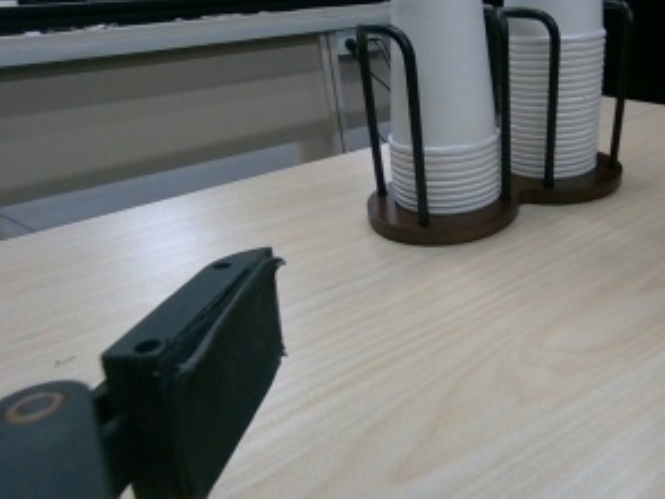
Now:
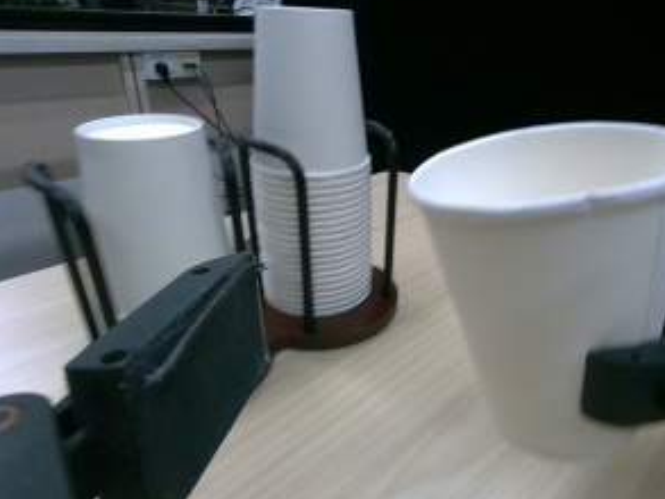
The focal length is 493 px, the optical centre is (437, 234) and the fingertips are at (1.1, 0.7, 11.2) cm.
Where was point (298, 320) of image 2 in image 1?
[539, 180]
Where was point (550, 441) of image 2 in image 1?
out of view
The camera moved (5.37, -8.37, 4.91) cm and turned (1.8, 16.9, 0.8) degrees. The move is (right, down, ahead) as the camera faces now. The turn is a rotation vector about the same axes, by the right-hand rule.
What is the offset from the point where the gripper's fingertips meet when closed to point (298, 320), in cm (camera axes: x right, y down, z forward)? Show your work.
Match in image 1: (539, 180)
Lens distortion: small
With the camera's turn undone = (539, 180) rotated by (-1.8, -16.9, -0.8) degrees = (391, 196)
Disparity in y = 196 - 320 = -124 px
Pixels from centre = 196 - 234 = -38 px
Depth = (focal length * move down - pixels from centre * move ahead) / disparity = (493 * (-8.37) - (-38) * 4.91) / (-124) = (-4126.41 - (-186.58)) / (-124) = -3939.83 / (-124) = 31.8 cm
Right of the camera = (x - centre x) * depth / focal length = (298 - 437) * 31.8 / 493 = -9.0 cm
Down from the camera = (y - centre y) * depth / focal length = (320 - 234) * 31.8 / 493 = 5.5 cm
From the fingertips = (right, down, depth) - fingertips = (-9.0, 5.5, 31.8) - (1.1, 0.7, 11.2) = (-10.1, 4.8, 20.6) cm
Between the fingers? no
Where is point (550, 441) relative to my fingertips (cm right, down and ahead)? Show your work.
Match in image 1: out of view, so can't triangulate
Estimated depth: about 14.9 cm
Right of the camera = (x - centre x) * depth / focal length = (550 - 437) * 14.9 / 493 = 3.4 cm
Down from the camera = (y - centre y) * depth / focal length = (441 - 234) * 14.9 / 493 = 6.3 cm
From the fingertips = (right, down, depth) - fingertips = (3.4, 6.3, 14.9) - (1.1, 0.7, 11.2) = (2.3, 5.6, 3.7) cm
Between the fingers? no
